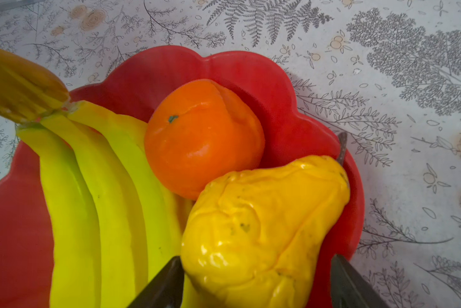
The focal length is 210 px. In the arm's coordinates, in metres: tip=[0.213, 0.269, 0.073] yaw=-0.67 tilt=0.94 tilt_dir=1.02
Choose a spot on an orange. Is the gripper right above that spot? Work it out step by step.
Orange: pixel (204, 139)
Spot straight below the gripper: (254, 267)
Gap right in the picture ≈ -0.027 m
Gap up in the picture ≈ 0.059 m
Picture right, in the arm's axes = (cos(yaw), sin(yaw)) = (cos(-0.67), sin(-0.67)) = (0.784, -0.621)
Picture up, in the arm's axes = (-sin(yaw), cos(yaw)) = (0.621, 0.784)
Move = gap right × picture right + gap up × picture up = -0.027 × (0.784, -0.621) + 0.059 × (0.621, 0.784) = (0.015, 0.063) m
New position = tip + move = (0.213, 0.269) + (0.015, 0.063) = (0.228, 0.332) m
Distance to move = √(0.015² + 0.063²) = 0.065 m
Lined up (within 0.02 m)? 0.065 ≥ 0.02, so no
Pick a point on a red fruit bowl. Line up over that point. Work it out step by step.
Red fruit bowl: pixel (3, 239)
Spot straight below the gripper: (254, 267)
Gap right in the picture ≈ -0.184 m
Gap up in the picture ≈ 0.015 m
Picture right, in the arm's axes = (cos(yaw), sin(yaw)) = (cos(-0.67), sin(-0.67)) = (0.784, -0.621)
Picture up, in the arm's axes = (-sin(yaw), cos(yaw)) = (0.621, 0.784)
Move = gap right × picture right + gap up × picture up = -0.184 × (0.784, -0.621) + 0.015 × (0.621, 0.784) = (-0.135, 0.126) m
New position = tip + move = (0.213, 0.269) + (-0.135, 0.126) = (0.078, 0.395) m
Distance to move = √((-0.135)² + 0.126²) = 0.185 m
Lined up already (within 0.02 m)? 0.185 ≥ 0.02, so no
